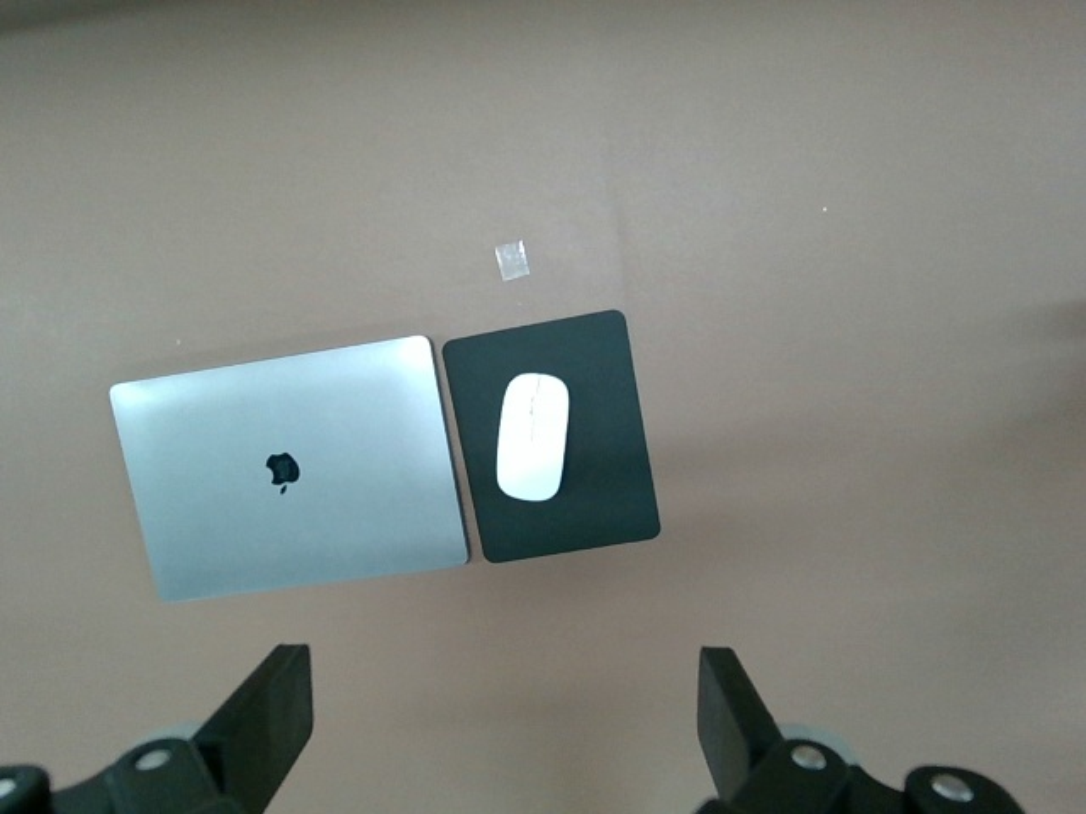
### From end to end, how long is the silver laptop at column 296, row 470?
30.5 cm.

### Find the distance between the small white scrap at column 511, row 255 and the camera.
56.6 cm.

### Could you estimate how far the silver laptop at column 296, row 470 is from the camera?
59.8 cm.

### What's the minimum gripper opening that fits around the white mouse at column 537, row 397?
5.8 cm.

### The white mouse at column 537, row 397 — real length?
11.1 cm.

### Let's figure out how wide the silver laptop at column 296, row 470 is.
20.9 cm.

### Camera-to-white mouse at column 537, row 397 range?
57.4 cm.

